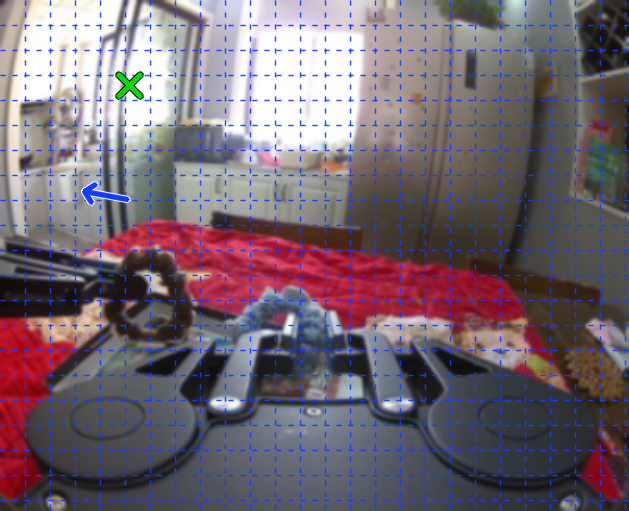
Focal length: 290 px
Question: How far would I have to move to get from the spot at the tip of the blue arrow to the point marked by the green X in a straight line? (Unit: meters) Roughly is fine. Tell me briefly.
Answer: About 1.3 m apart.

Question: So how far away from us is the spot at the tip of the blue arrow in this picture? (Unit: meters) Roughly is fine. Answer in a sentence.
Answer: I'd say 2.1 m.

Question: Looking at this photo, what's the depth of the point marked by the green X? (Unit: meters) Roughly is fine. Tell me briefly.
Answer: About 1.4 m.

